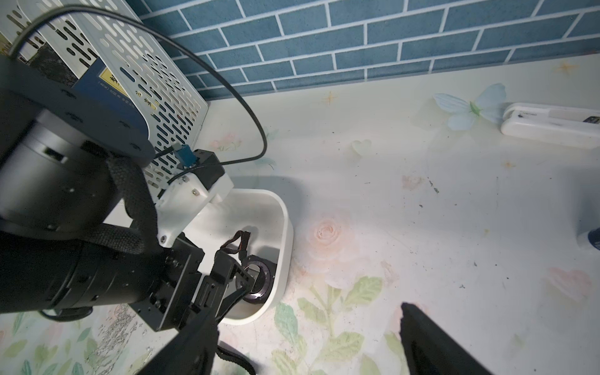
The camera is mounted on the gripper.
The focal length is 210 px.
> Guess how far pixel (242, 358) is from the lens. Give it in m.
Maybe 0.288 meters.
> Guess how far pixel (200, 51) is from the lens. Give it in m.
Maybe 0.470 meters.
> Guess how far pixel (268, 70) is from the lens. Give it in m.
Maybe 0.490 meters.
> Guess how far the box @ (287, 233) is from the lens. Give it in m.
Maybe 0.287 meters.
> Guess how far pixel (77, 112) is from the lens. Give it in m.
Maybe 0.105 meters.
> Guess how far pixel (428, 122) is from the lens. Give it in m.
Maybe 0.367 meters.
